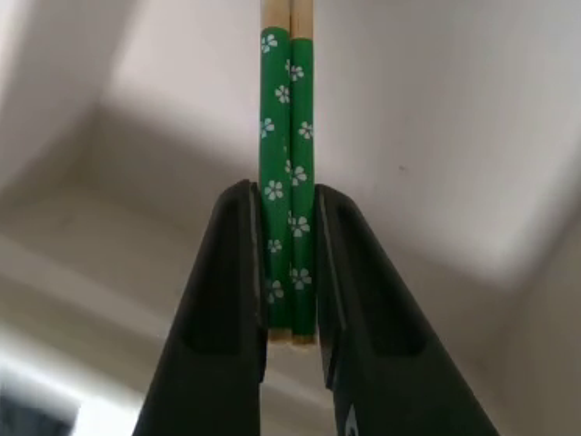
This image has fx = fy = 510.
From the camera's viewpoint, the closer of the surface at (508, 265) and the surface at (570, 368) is the surface at (570, 368).
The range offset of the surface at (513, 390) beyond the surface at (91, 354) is 0.116 meters.
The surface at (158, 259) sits 0.308 meters from the camera.
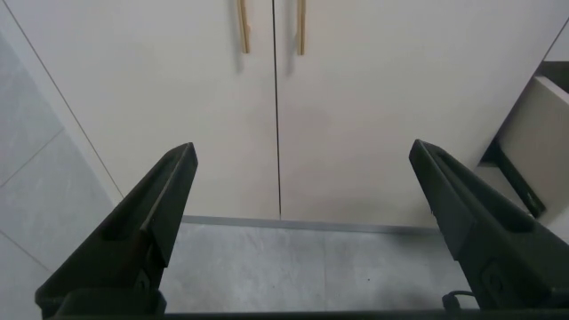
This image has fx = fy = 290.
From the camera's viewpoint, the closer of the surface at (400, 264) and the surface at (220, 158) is the surface at (220, 158).
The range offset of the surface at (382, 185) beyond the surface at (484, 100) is 0.151 meters.
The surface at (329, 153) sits 0.570 meters from the camera.
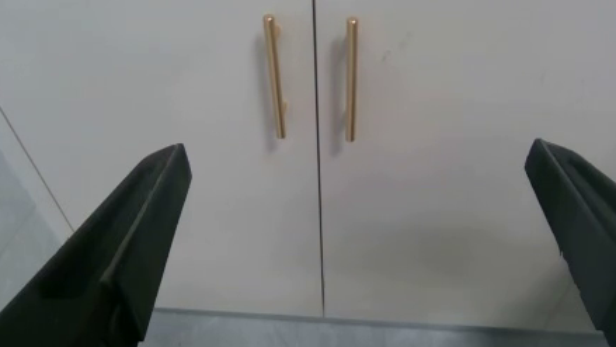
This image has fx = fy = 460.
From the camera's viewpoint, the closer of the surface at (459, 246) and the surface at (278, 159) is the surface at (278, 159).
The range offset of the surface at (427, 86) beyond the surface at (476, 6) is 0.065 meters.
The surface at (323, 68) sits 0.482 meters from the camera.
